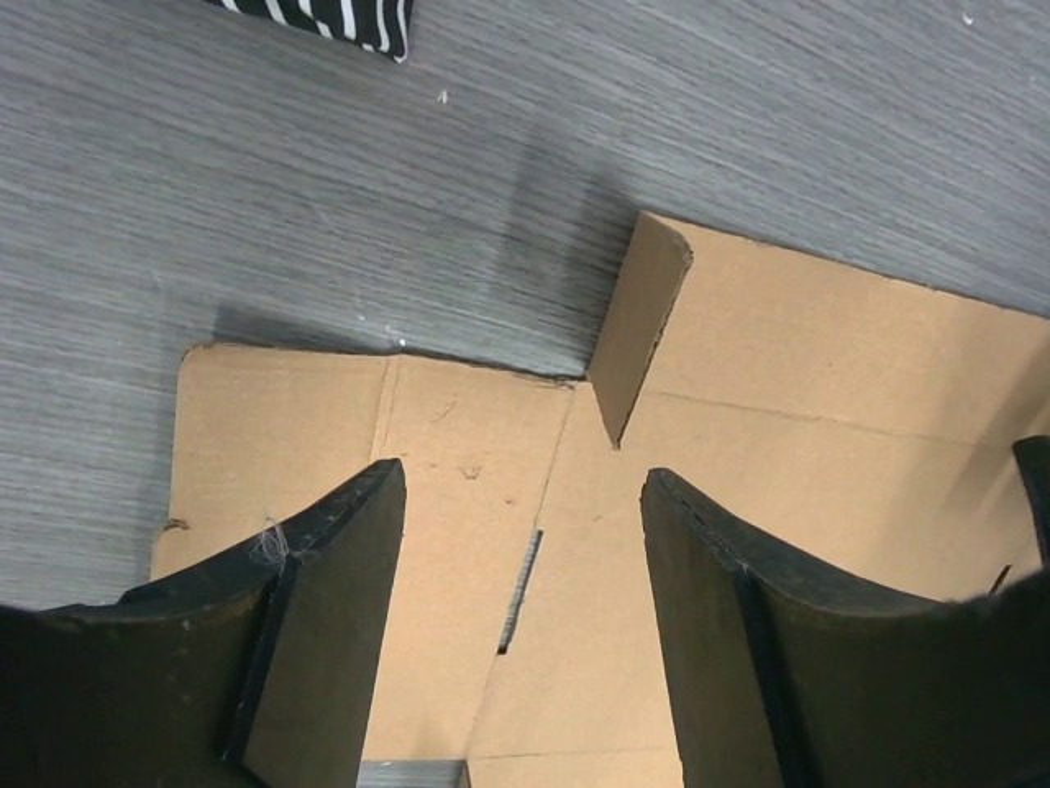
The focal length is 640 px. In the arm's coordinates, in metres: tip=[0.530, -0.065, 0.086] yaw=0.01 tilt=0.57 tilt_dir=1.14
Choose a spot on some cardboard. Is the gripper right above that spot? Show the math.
Cardboard: pixel (847, 406)
Going straight down, the gripper lands at: (465, 377)
Error right in the picture ≈ 0.152 m
Error up in the picture ≈ -0.025 m
Picture right, in the arm's axes = (cos(yaw), sin(yaw)) = (cos(0.01), sin(0.01)) = (1.000, 0.010)
Picture up, in the arm's axes = (-sin(yaw), cos(yaw)) = (-0.010, 1.000)
Move = error right × picture right + error up × picture up = 0.152 × (1.000, 0.010) + (-0.025) × (-0.010, 1.000) = (0.152, -0.023) m
New position = tip + move = (0.530, -0.065) + (0.152, -0.023) = (0.682, -0.088) m
Length of the move = √(0.152² + (-0.023)²) = 0.154 m
Lined up (within 0.02 m)? 0.154 ≥ 0.02, so no
